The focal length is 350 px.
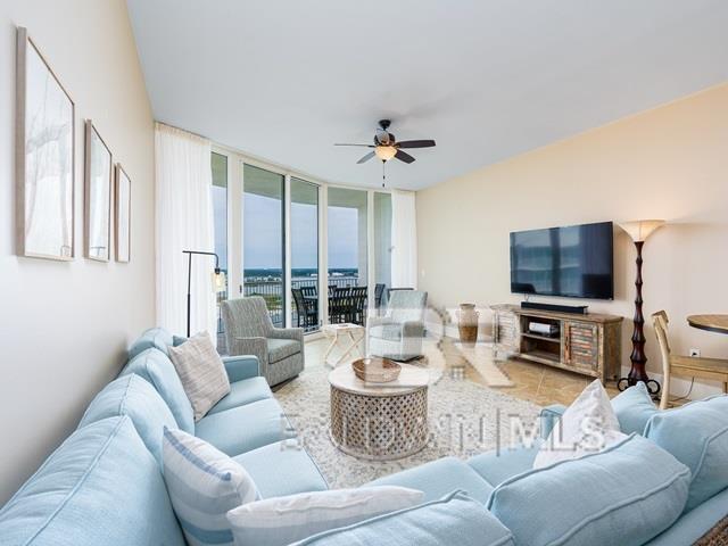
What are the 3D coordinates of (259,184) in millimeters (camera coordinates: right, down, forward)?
(-1512, -1281, 5074)

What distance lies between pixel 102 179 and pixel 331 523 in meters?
1.81

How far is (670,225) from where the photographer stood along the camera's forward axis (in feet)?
11.2

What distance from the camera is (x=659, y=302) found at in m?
3.51

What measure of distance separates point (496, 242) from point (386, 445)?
3891mm

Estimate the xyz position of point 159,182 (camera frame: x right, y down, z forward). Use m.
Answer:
(-2.16, -0.96, 3.70)

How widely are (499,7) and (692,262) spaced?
2.98 metres

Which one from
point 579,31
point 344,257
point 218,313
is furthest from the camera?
point 344,257

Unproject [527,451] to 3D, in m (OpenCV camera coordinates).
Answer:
(0.70, 0.76, 1.50)

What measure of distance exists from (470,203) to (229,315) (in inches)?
161

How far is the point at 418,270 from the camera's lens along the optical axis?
685 cm

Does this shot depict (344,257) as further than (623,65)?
Yes

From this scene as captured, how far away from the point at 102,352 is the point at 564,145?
497 cm

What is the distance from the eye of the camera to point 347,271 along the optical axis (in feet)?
21.2

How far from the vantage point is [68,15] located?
125 centimetres

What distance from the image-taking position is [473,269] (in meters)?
5.69

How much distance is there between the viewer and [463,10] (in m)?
2.09

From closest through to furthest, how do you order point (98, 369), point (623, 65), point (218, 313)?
point (98, 369)
point (623, 65)
point (218, 313)

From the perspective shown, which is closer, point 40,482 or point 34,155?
point 40,482

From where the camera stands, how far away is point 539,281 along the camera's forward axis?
455cm

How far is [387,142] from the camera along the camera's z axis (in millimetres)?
3473

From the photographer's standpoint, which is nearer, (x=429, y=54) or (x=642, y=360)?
(x=429, y=54)

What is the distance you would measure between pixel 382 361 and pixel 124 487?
6.76ft
